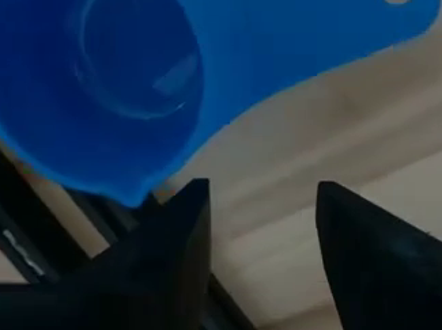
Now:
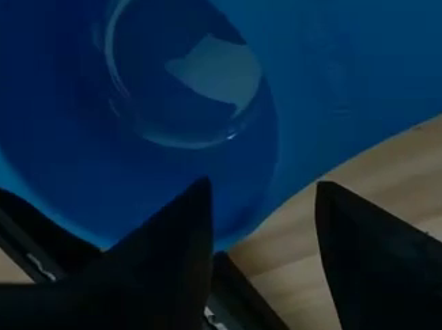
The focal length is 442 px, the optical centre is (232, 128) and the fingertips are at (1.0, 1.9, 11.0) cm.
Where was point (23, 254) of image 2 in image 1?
[0, 231]
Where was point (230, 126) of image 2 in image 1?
[175, 100]
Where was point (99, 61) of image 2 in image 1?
[73, 41]
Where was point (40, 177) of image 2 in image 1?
[19, 128]
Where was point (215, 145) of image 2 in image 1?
[163, 116]
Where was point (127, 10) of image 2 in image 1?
[98, 0]
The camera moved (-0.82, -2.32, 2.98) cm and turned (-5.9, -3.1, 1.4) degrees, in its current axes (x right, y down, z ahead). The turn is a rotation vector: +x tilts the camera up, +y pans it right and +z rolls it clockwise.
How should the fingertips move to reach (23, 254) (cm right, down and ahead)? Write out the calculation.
Same point in image 1: (0, 231)
Lens distortion: small
Without the rotation = (0, 231) rotated by (5.9, 3.1, -1.4) degrees = (36, 187)
Disparity in y = 187 − 254 = -67 px
Pixels from centre = 187 − 128 = 59 px
Depth = (focal length × move down − pixels from centre × move ahead) ÷ disparity = (442 × (-2.32) − 59 × 2.98) ÷ (-67) = (-1025.44 − 175.82) ÷ (-67) = -1201.26 ÷ (-67) = 17.9 cm
Right of the camera = (x − centre x) × depth ÷ focal length = (23 − 232) × 17.9 ÷ 442 = -8.5 cm
Down from the camera = (y − centre y) × depth ÷ focal length = (254 − 128) × 17.9 ÷ 442 = 5.1 cm
From the fingertips = (right, down, depth) − fingertips = (-8.5, 5.1, 17.9) − (1.0, 1.9, 11.0) = (-9.5, 3.2, 6.9) cm
Between the fingers? no
